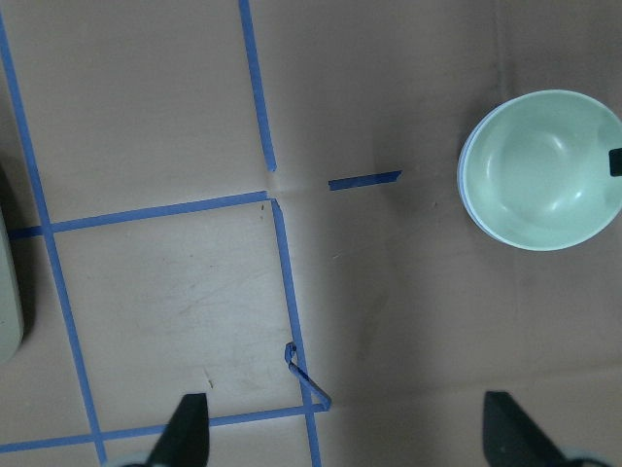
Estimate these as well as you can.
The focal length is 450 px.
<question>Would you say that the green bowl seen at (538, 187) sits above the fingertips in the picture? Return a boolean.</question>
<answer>True.</answer>
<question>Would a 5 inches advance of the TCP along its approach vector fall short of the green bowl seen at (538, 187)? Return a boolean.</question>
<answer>True</answer>
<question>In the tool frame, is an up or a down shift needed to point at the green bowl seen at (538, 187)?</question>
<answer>Up.</answer>
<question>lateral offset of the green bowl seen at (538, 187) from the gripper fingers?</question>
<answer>8.3 inches to the right.</answer>
